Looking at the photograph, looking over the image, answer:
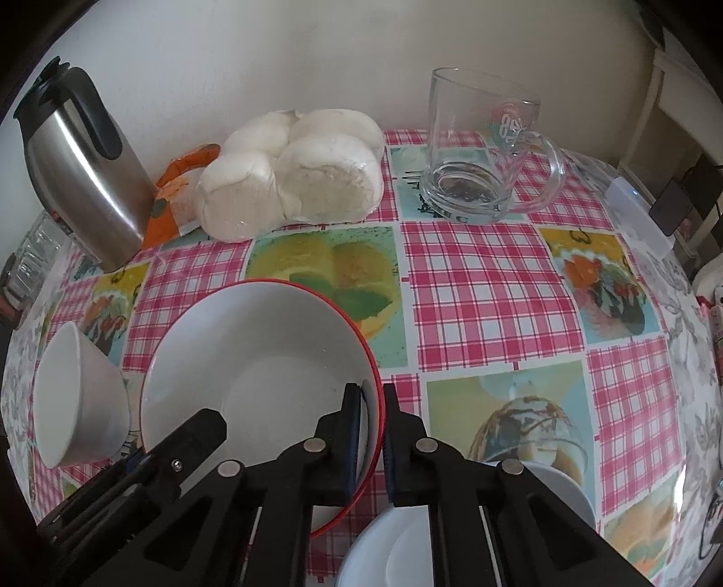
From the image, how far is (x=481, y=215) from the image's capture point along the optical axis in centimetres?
20.5

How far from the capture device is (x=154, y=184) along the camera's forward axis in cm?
24.0

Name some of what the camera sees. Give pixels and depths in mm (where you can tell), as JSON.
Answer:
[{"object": "bowl", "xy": [253, 361], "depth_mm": 146}, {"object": "table", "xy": [488, 289], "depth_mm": 178}, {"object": "thermos", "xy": [86, 167]}, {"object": "glass mug", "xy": [479, 149]}, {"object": "bagged buns", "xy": [294, 176], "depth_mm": 166}]

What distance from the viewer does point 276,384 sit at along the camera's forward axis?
0.144 metres

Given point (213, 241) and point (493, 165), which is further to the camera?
point (213, 241)

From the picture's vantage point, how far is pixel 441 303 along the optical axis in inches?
6.91

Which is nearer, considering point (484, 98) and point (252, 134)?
point (484, 98)

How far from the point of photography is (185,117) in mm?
253

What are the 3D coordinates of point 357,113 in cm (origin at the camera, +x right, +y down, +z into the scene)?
(-0.8, -17.0, 18.4)

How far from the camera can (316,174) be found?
0.165 m

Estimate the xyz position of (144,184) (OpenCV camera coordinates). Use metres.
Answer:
(-0.260, -0.157, 0.218)

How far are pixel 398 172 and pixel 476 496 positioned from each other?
27.2cm

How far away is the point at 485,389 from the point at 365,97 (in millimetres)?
363

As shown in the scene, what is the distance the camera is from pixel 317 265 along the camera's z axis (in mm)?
195

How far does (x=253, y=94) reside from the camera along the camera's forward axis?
25.3 cm

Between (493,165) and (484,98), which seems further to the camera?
(493,165)

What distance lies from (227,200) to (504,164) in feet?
0.658

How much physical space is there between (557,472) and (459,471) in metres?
0.057
